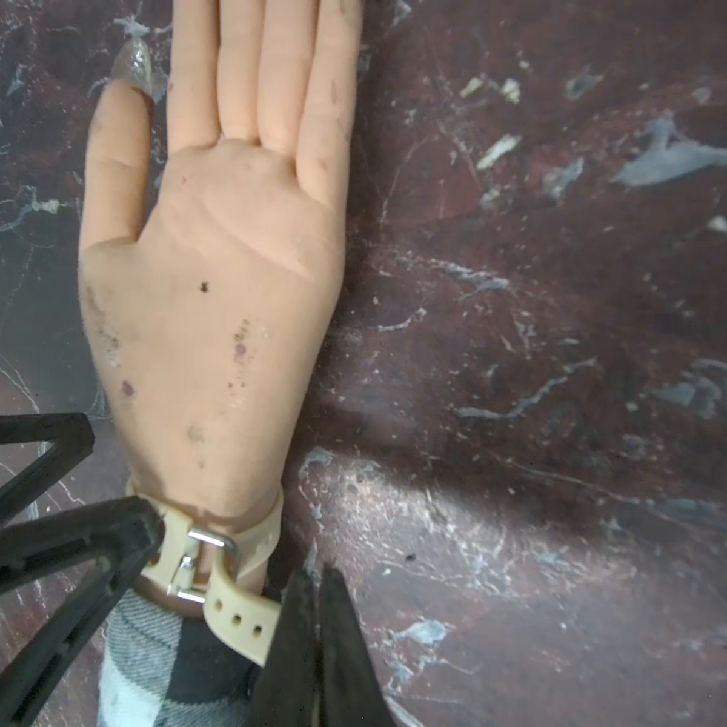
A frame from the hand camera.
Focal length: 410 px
Does the end effector need a leftward or rightward shift to align with the beige strap near (x=240, y=614)?
left
Camera view: the metal buckle left or right of the gripper?
left
Along the approach direction, how far is the metal buckle past the fingertips?
about 13 mm
